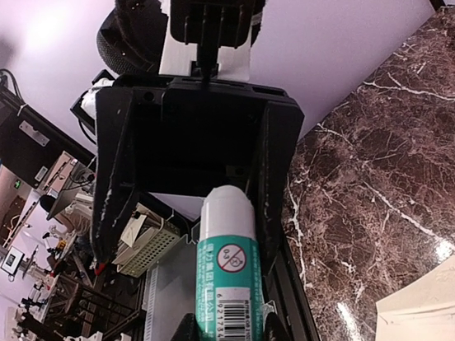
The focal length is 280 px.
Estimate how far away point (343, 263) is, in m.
0.40
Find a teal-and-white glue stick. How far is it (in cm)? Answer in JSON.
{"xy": [229, 304], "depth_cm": 8.3}
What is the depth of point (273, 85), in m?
0.65
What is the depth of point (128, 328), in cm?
75.3
